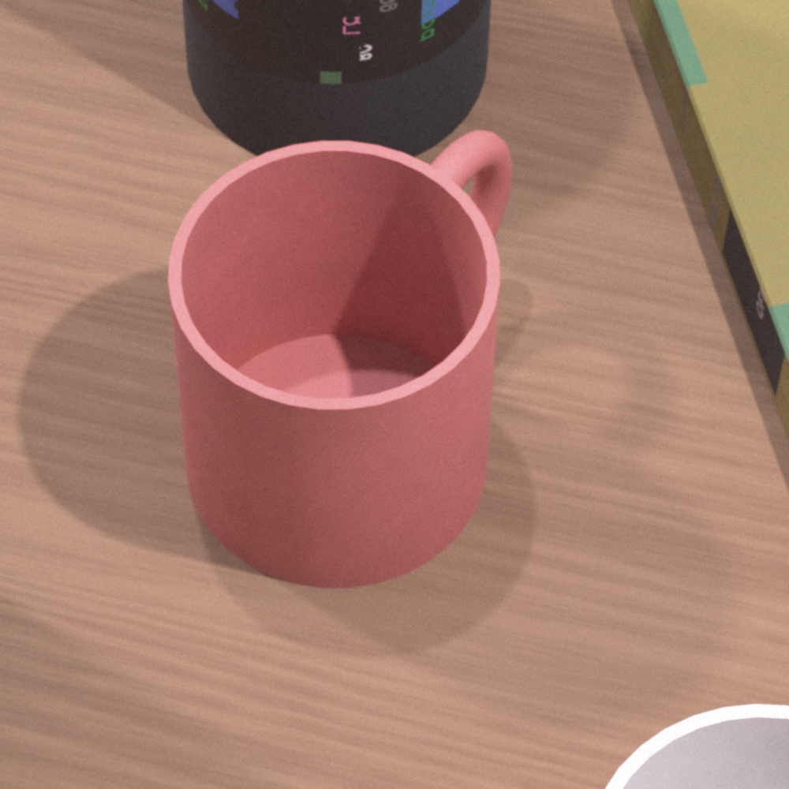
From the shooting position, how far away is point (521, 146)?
83.2 centimetres

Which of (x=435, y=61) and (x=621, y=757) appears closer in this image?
(x=621, y=757)

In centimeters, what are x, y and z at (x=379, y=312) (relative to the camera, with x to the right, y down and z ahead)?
(-0.4, -2.2, 77.9)

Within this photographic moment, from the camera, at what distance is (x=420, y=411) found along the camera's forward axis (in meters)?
0.692

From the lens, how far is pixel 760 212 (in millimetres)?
789

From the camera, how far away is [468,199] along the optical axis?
28.17 inches

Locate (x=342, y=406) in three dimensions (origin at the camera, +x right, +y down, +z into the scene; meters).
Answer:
(-0.012, 0.003, 0.681)

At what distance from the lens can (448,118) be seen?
827 mm

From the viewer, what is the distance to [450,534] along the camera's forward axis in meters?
0.755

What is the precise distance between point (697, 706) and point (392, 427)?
11.2 cm

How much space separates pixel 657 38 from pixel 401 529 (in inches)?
7.29

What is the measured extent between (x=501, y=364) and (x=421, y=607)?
7.9 centimetres

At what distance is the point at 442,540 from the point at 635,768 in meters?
0.137

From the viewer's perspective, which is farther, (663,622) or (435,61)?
(435,61)

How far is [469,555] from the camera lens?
0.757 m

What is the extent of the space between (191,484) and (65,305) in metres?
0.073

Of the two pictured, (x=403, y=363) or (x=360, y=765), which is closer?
(x=360, y=765)

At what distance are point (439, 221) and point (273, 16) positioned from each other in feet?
0.276

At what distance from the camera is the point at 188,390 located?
2.342ft

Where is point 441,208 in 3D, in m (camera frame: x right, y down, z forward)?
(0.012, -0.046, 0.725)

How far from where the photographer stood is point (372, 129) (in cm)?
81.1
